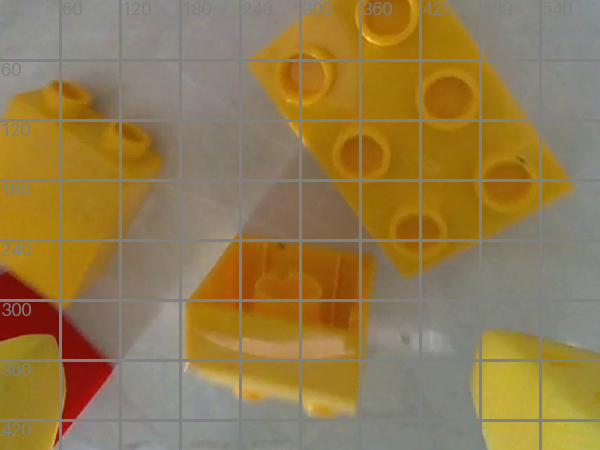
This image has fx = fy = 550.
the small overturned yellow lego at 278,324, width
About 32 millimetres

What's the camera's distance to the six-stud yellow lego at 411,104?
About 87 millimetres

